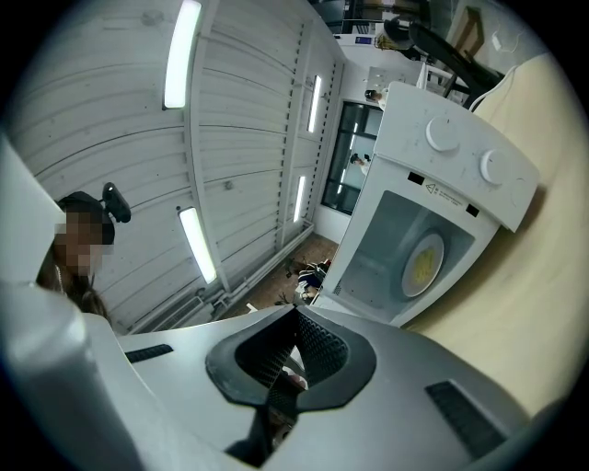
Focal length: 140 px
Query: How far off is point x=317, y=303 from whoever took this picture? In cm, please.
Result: 33.7 cm.
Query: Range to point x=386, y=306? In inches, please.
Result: 12.8 in.
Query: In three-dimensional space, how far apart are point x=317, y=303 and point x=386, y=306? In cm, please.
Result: 20.1 cm.
